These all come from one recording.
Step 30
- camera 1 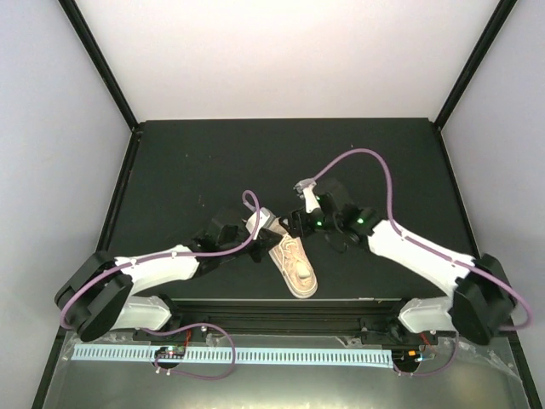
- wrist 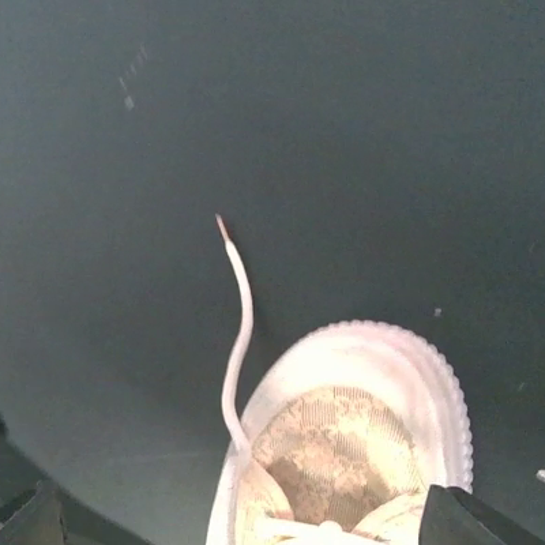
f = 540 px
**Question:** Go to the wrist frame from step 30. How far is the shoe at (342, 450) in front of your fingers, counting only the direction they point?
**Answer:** Approximately 3.5 inches

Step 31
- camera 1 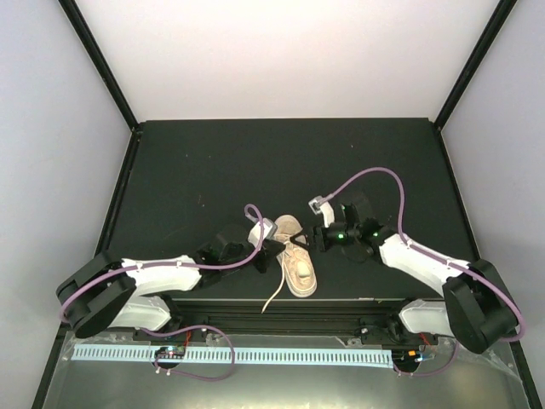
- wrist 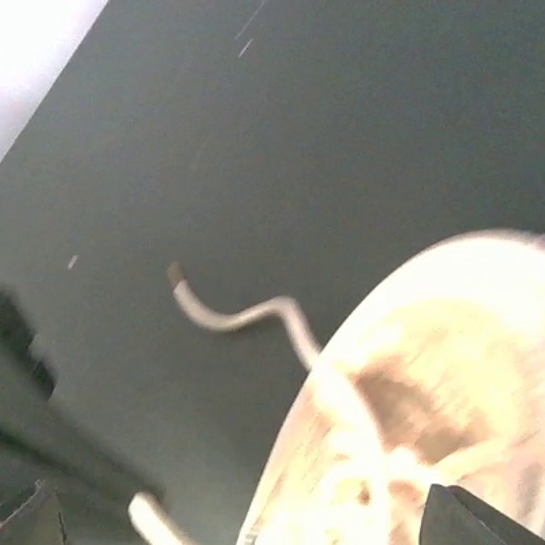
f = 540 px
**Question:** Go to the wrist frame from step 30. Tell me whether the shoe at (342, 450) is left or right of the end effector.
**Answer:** Right

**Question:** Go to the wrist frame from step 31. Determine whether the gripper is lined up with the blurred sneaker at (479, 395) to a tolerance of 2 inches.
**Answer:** No

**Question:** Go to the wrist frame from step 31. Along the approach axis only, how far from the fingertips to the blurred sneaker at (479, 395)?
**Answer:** Approximately 2.6 inches

